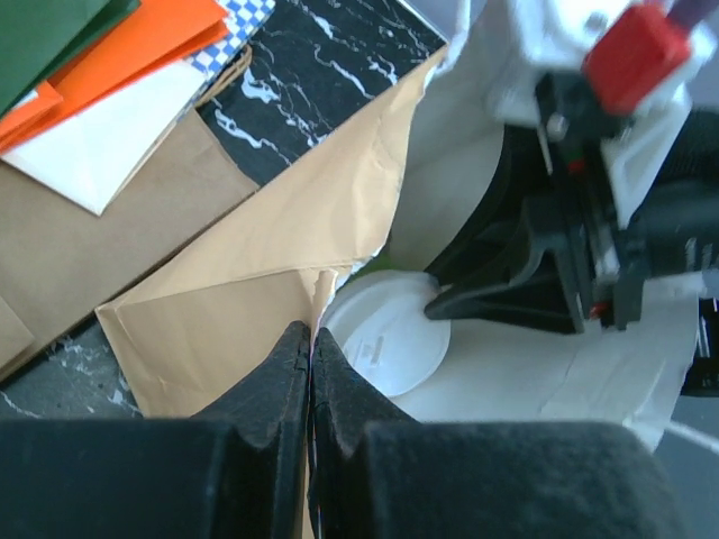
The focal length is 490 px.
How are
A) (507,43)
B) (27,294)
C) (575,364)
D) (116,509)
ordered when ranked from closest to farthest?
(116,509) → (507,43) → (575,364) → (27,294)

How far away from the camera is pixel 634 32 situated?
114 millimetres

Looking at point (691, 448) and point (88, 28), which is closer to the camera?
point (88, 28)

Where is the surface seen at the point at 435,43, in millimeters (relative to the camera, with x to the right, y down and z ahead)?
(92, -278, 606)

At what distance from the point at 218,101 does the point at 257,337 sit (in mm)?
358

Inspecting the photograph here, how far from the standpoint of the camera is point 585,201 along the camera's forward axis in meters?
0.179

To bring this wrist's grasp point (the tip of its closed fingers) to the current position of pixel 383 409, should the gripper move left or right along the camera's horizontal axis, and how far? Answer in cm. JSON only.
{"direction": "right", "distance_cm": 2.0}

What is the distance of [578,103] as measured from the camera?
0.428 ft

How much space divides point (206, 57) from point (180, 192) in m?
0.125

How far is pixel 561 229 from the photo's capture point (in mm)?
176

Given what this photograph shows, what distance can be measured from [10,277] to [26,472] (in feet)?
1.151

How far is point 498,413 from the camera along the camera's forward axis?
11.04 inches

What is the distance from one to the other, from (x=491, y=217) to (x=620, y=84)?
0.383 feet

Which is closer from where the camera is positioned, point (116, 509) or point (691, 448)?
point (116, 509)

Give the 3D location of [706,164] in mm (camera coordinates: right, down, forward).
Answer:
(122, -37, 182)

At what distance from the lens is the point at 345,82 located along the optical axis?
1.723 ft

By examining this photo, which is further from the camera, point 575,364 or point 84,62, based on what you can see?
point 84,62

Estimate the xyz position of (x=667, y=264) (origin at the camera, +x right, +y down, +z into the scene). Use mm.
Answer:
(116, -2, 192)

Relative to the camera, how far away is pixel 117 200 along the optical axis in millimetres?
345

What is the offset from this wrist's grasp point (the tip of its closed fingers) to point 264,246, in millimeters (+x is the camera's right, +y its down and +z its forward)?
(-16, -27, 11)

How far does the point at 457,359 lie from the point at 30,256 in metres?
0.293

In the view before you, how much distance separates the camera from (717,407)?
65.3 centimetres

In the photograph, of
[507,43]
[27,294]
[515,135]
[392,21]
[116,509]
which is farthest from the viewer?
[392,21]

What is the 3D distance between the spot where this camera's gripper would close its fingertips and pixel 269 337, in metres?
0.015

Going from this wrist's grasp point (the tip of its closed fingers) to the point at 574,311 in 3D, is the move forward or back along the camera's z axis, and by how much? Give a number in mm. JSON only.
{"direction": "forward", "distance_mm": 72}

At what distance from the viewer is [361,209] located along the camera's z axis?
0.470 feet

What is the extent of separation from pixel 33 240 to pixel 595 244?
34.0 centimetres
